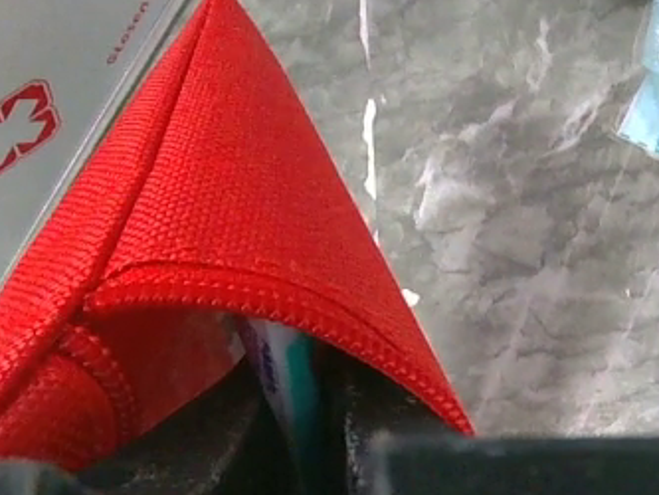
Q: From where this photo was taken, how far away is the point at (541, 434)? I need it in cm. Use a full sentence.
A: In this image, the depth of the point at (541, 434) is roughly 23.7cm.
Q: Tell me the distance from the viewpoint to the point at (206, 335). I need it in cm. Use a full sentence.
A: The point at (206, 335) is at a depth of 11.0cm.
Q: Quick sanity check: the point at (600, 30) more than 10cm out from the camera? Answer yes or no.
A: Yes
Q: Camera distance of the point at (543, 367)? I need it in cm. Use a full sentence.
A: The camera is separated from the point at (543, 367) by 23.3cm.
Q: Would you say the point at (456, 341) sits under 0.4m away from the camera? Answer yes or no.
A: Yes
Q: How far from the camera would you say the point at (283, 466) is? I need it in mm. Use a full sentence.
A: From the viewpoint of this photo, the point at (283, 466) is 110mm away.
